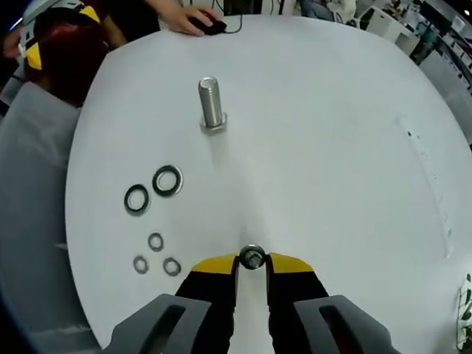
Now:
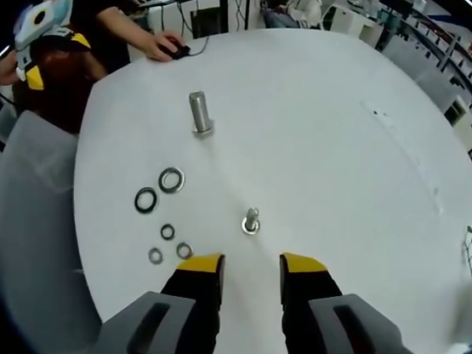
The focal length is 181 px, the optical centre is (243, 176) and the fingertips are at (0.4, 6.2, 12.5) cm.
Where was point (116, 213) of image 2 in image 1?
[105, 208]
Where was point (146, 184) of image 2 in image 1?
[139, 181]
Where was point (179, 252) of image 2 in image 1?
[166, 267]
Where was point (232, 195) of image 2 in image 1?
[235, 204]
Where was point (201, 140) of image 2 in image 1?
[209, 137]
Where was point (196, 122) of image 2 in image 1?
[205, 115]
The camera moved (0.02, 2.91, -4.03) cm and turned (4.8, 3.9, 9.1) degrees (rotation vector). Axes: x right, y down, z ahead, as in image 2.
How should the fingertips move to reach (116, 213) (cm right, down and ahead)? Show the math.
Match in image 1: (105, 208)
Lens distortion: too large to triangulate
Depth: about 19.4 cm
Right of the camera: about -16.9 cm
Down from the camera: about 4.9 cm
Offset = (right, down, depth) - fingertips = (-16.9, 4.9, 19.4) - (0.4, 6.2, 12.5) = (-17.3, -1.3, 6.9) cm
Would the fingertips close on that exact spot? no
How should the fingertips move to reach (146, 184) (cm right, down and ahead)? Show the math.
Match in image 1: (139, 181)
Lens distortion: large, but it mostly cancels out here
Without the rotation = (139, 181) rotated by (-4.8, -3.9, -9.1) degrees = (124, 215)
Parallax in y = 215 - 184 = 31 px
Pixels from centre = 215 - 176 = 39 px
Depth = (focal length * move down - pixels from centre * move ahead) / parallax = (181 * 2.91 - 39 * (-4.03)) / 31 = (526.71 - (-157.17)) / 31 = 683.88 / 31 = 22.1 cm
Right of the camera: about -13.2 cm
Down from the camera: about 1.0 cm
Offset = (right, down, depth) - fingertips = (-13.2, 1.0, 22.1) - (0.4, 6.2, 12.5) = (-13.6, -5.2, 9.6) cm
Would the fingertips close on that exact spot? no
